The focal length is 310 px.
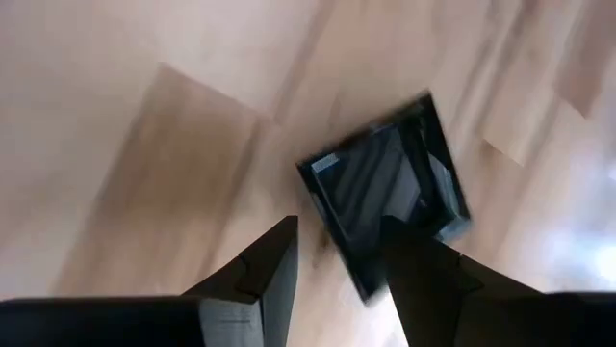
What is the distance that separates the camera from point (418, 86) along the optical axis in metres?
0.140

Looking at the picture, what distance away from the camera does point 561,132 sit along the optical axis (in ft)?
0.603

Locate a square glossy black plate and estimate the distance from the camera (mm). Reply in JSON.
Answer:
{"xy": [385, 197], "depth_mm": 121}

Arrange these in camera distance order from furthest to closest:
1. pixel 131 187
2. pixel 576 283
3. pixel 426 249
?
pixel 576 283, pixel 131 187, pixel 426 249

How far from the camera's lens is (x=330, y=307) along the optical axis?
0.438 ft

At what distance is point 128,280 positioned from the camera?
0.334ft

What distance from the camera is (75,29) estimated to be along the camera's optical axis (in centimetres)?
9.0

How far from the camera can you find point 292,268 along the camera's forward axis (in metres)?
0.089

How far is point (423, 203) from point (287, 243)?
7.0 centimetres

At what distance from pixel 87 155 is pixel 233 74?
52 millimetres

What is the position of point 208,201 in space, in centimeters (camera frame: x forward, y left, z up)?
(10.9, 3.7, -1.0)

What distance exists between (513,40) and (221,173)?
161 mm

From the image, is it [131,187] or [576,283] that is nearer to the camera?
[131,187]

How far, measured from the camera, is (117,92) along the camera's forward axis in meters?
0.095

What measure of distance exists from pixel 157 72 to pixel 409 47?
0.102 metres

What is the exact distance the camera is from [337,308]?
135 mm

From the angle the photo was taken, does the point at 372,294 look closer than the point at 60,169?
No

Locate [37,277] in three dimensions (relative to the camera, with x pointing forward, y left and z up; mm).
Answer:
(92, 83, -31)
